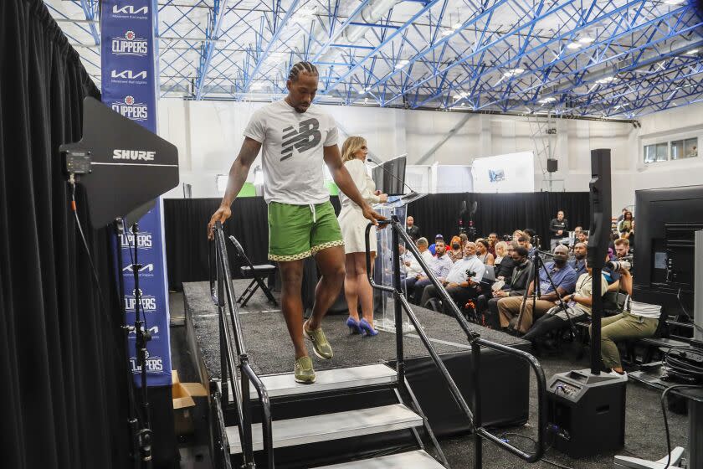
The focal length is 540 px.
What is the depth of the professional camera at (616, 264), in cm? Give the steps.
Edge pixels: (605, 266), (631, 264)
Actual size ≈ 25.8 cm
Size in the image = √((631 - 605)² + (266 - 264)²) = 26 px
Depth = focal length · actual size / size in the image = 540 · 25.8 / 26 = 535.8 cm
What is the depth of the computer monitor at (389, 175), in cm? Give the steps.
Edge pixels: (398, 156), (398, 195)
Actual size ≈ 31.2 cm
Size in the image = 195 - 156 = 39 px
Depth = focal length · actual size / size in the image = 540 · 31.2 / 39 = 432.0 cm
